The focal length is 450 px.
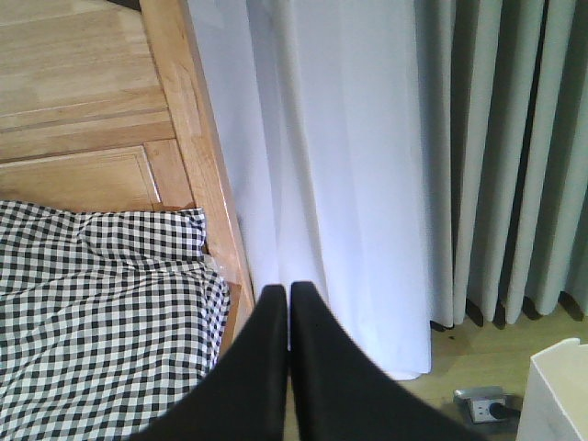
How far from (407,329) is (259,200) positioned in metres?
0.467

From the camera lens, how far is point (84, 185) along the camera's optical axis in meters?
0.886

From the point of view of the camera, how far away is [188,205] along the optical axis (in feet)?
2.972

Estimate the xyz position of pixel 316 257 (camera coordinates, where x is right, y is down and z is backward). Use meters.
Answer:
(0.072, 0.125, -1.002)

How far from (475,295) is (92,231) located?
101.9 centimetres

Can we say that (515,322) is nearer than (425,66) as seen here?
No

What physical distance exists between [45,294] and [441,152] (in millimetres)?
833

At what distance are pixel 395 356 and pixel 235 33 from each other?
0.824m

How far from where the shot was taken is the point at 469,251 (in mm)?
1163

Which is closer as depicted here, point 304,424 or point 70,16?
point 304,424

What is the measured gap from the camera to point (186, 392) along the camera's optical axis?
0.635 meters

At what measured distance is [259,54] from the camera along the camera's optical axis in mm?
897

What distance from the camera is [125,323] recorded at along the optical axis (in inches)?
28.33

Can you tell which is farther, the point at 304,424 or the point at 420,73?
the point at 420,73

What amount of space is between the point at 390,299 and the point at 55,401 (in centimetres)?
70.2

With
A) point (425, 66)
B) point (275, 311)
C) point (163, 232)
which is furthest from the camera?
point (425, 66)

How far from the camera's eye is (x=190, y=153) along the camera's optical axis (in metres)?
0.838

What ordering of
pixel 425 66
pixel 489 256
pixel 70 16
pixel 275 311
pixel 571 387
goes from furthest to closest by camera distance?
pixel 489 256
pixel 425 66
pixel 70 16
pixel 571 387
pixel 275 311

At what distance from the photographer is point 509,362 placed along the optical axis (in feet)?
3.945

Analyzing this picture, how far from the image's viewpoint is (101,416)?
0.605 m

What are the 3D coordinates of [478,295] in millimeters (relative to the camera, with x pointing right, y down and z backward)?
(544, 264, -1287)

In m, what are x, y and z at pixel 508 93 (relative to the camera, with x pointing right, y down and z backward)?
(0.481, -0.231, -0.986)

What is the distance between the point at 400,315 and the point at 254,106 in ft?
1.916
